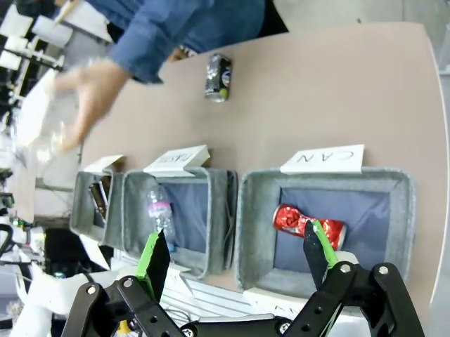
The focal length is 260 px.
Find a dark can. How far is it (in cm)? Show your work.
Position in the image: (219, 78)
Edge pixels: (206, 76), (231, 79)
Size in the image = sqrt((231 - 206)^2 + (79 - 76)^2) = 25 px
Real size ≈ 6.0 cm
Depth = focal length * real size / size in the image = 260 * 6.0 / 25 = 62.4 cm
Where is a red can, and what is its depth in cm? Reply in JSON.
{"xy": [289, 218], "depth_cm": 42.8}
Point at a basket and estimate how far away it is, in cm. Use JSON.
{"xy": [249, 232], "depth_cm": 45.9}
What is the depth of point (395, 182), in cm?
36.5
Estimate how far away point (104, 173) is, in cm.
72.3
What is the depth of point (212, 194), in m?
0.473
